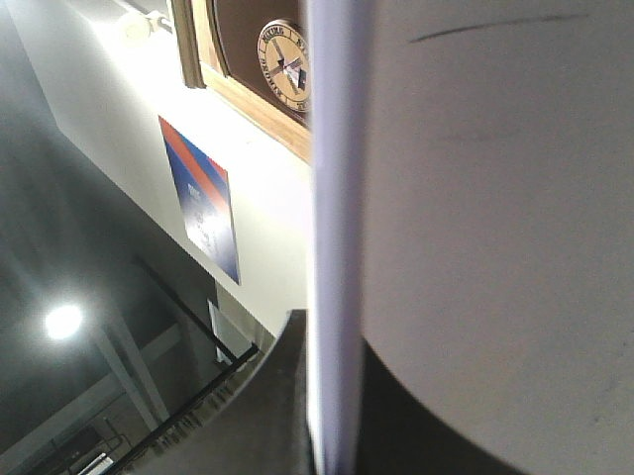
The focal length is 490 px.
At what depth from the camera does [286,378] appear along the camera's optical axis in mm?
84

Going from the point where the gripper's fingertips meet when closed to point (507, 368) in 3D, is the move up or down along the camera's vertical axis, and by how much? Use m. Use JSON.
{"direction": "down", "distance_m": 0.052}

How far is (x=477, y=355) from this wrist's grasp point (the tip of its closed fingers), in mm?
183

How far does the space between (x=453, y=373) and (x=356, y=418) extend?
0.225m

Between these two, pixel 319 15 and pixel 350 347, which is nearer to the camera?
pixel 319 15

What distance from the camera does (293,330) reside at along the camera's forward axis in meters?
0.102

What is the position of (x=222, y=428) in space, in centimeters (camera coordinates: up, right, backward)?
(-2.9, -1.3, -6.9)

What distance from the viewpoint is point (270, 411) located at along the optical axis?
73mm

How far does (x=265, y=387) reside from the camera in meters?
0.081

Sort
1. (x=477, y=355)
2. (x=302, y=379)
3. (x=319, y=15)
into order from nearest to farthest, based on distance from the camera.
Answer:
1. (x=319, y=15)
2. (x=302, y=379)
3. (x=477, y=355)

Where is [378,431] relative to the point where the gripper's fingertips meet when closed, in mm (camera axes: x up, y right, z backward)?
(1, 8, 52)

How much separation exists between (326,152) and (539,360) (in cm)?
25.2

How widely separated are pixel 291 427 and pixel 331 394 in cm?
2.7

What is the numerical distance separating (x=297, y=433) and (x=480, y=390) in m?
0.244

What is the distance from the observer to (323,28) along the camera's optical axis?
0.061m

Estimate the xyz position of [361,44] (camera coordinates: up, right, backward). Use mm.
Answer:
(23, 6, -65)

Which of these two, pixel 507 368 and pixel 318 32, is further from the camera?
pixel 507 368

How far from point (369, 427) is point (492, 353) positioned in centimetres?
22.6

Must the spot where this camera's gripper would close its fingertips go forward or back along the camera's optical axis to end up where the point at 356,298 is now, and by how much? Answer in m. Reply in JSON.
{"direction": "back", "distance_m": 0.035}

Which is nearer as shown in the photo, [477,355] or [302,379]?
[302,379]

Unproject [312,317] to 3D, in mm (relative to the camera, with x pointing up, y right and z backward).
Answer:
(-21, -1, -109)

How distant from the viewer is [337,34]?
0.061 m

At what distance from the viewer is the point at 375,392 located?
80 millimetres

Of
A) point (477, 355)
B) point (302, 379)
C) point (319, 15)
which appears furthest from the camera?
point (477, 355)

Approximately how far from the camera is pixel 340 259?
0.071 meters

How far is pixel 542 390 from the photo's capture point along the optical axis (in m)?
0.277
